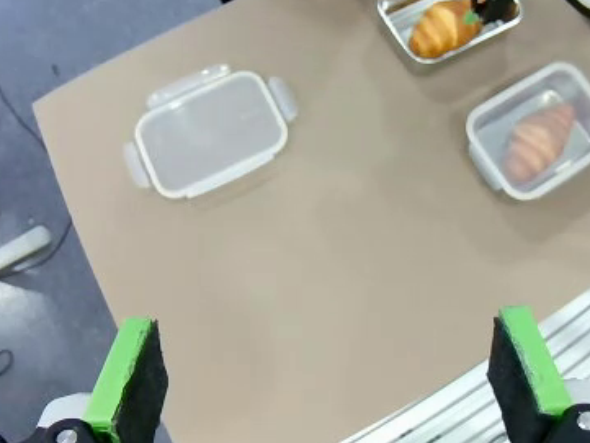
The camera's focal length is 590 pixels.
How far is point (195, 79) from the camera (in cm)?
79.0
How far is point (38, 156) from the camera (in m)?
1.718
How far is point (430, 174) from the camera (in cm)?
75.7
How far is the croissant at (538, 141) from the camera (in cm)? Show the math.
Actual size ≈ 7.1 cm
Endpoints: (513, 128), (561, 153)
Size in the image = √((561 − 513)² + (153 − 128)²) = 54 px
Distance = focal length × actual size / size in the image = 590 × 7.1 / 54 = 77.6 cm
